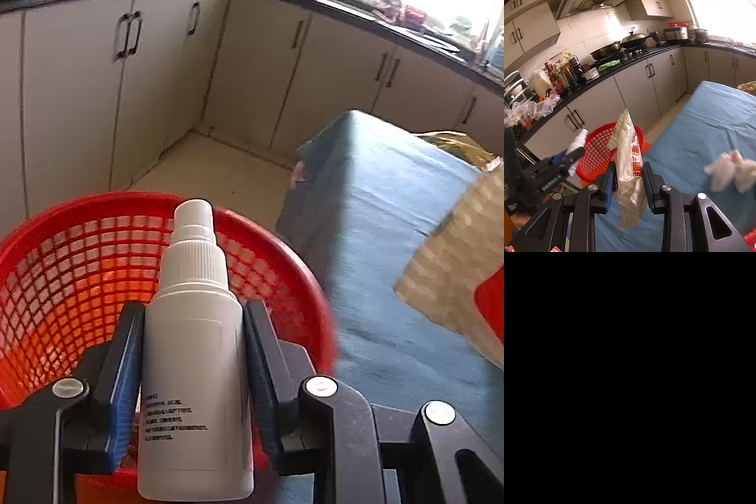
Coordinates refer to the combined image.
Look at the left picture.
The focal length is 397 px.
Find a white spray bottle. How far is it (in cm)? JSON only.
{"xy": [193, 360], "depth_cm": 9.5}
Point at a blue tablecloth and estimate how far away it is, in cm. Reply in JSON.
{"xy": [390, 231], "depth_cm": 32.5}
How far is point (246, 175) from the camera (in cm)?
171.5
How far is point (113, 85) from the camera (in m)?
1.050
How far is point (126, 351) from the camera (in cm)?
9.5
